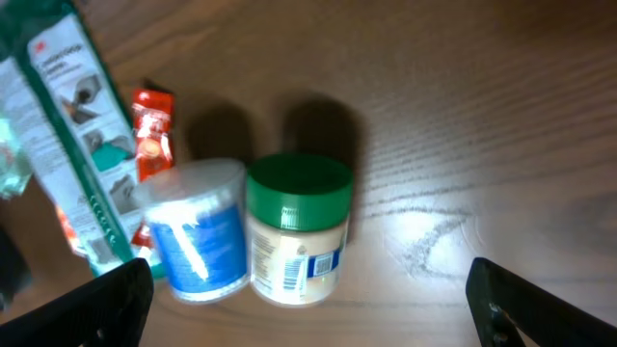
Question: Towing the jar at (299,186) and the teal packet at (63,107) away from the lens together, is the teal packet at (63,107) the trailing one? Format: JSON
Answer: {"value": "no"}

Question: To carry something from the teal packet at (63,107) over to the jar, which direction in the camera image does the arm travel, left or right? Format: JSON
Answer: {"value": "right"}

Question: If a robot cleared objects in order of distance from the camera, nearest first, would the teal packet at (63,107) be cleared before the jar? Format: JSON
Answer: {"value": "no"}

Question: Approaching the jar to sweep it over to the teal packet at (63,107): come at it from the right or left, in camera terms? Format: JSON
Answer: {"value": "right"}

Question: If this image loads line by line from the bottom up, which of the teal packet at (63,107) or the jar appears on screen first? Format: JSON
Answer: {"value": "the jar"}

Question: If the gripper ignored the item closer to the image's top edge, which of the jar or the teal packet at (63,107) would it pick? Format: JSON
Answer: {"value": "the jar"}

